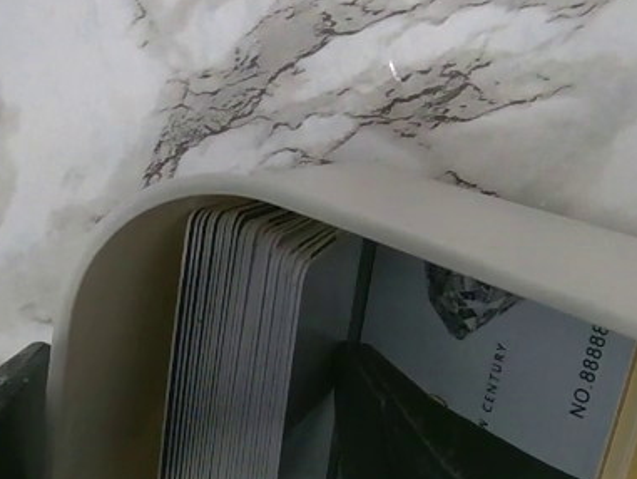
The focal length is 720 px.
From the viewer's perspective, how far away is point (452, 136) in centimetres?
16.8

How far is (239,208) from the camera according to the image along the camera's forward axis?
0.427ft

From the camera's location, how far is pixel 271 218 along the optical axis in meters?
0.131

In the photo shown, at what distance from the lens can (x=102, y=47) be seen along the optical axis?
0.189 metres

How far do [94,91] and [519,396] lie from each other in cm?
13.2

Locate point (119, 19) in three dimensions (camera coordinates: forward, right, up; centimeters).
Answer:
(18.6, -5.2, 5.7)

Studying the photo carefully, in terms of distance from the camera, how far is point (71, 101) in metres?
0.196

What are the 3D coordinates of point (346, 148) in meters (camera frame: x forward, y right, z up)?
(0.176, 0.006, 0.022)

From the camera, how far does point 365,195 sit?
133mm

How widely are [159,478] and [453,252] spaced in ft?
0.247

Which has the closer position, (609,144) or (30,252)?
(609,144)

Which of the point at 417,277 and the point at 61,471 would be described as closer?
the point at 61,471

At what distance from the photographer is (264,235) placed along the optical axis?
0.416ft

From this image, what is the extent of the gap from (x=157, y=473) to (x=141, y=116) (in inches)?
3.73

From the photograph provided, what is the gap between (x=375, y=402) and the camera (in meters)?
0.111

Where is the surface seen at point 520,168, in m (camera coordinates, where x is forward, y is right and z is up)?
(0.165, 0.044, 0.015)

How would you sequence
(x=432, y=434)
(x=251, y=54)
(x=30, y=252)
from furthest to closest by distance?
(x=30, y=252), (x=251, y=54), (x=432, y=434)

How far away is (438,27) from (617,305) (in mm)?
81

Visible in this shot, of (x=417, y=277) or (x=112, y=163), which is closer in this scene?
(x=417, y=277)

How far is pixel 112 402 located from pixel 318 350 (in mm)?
41

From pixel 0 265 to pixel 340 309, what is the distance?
0.419ft

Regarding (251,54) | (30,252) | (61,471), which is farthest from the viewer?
(30,252)

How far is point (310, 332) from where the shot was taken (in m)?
0.133
